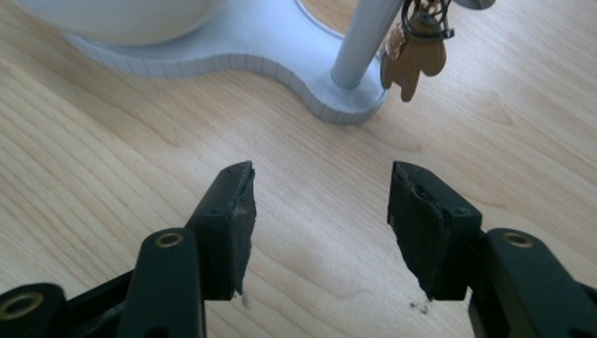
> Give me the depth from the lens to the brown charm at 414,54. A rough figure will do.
153 mm
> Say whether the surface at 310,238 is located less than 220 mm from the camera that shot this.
Yes
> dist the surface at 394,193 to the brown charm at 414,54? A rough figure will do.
89 mm
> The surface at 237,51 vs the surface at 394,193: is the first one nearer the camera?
No
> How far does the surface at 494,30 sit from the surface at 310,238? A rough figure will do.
227 mm
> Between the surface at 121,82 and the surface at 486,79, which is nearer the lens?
The surface at 121,82
